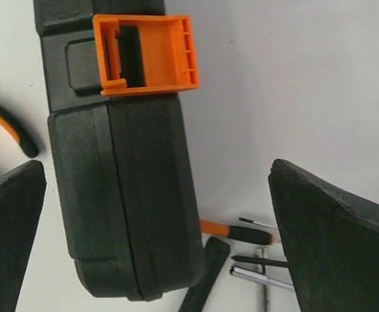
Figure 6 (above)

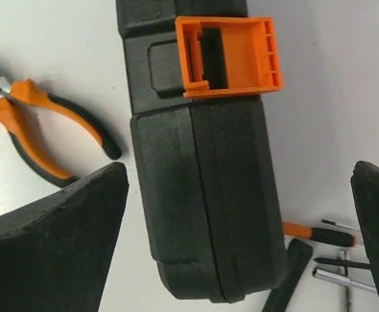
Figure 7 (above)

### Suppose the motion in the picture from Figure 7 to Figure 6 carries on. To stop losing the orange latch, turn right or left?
left

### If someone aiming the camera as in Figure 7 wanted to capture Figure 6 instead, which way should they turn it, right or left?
right

